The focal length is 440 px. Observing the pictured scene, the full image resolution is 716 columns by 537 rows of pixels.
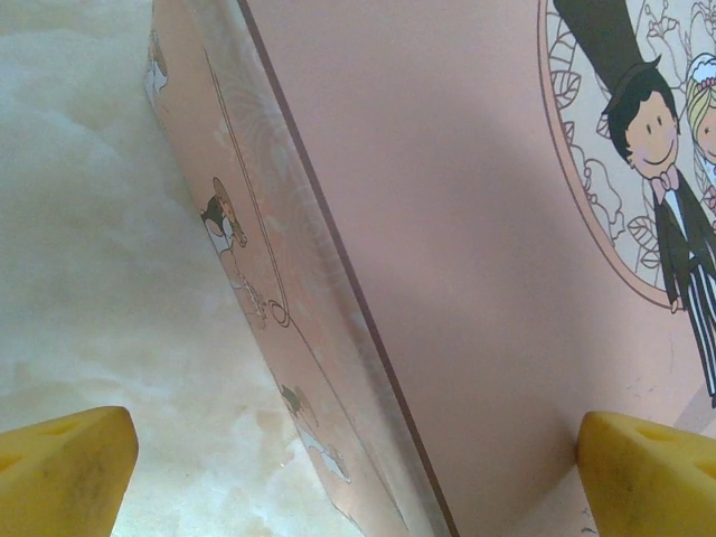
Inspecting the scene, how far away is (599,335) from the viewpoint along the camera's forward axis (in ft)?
0.321

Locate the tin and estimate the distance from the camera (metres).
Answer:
(470, 224), 0.082 metres

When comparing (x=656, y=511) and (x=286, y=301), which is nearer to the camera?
(x=656, y=511)

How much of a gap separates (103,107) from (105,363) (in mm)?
76

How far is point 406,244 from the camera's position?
75 mm

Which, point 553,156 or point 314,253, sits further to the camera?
point 553,156

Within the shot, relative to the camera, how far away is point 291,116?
67 millimetres

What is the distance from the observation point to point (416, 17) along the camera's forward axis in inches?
3.05

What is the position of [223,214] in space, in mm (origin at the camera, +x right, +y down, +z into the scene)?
(-33, -15, 115)

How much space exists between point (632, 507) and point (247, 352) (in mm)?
111

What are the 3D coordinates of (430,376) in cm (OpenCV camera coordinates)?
(1.4, 1.8, 7.6)

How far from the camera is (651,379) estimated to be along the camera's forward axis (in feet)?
0.349

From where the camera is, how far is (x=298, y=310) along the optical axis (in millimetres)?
92

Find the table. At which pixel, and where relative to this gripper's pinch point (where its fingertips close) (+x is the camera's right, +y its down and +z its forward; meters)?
[78, 224], offset (-0.080, -0.048, 0.033)

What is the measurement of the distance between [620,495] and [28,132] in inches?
6.54

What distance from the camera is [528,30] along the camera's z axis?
0.296 feet

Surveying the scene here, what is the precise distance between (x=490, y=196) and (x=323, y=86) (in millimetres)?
38

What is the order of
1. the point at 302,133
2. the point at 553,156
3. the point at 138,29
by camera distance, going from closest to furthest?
1. the point at 302,133
2. the point at 553,156
3. the point at 138,29

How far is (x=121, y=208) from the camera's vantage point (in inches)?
5.19
